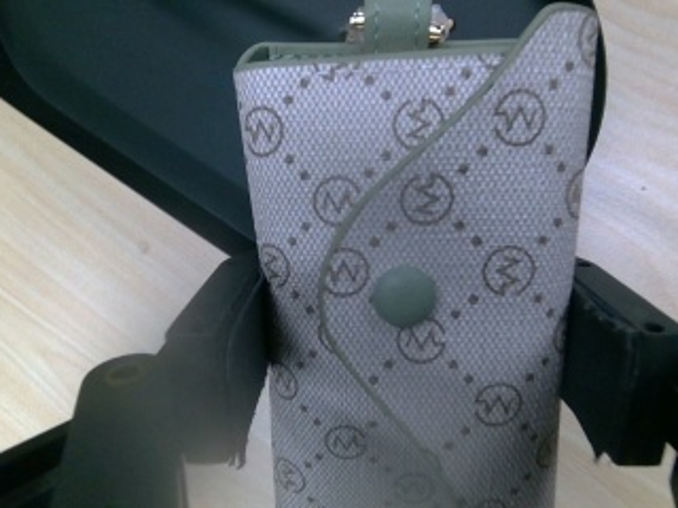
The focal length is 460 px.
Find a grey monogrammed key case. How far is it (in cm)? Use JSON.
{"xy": [420, 286], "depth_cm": 7.5}
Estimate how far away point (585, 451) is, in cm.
18.1
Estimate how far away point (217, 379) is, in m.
0.068
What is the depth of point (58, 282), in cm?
23.0
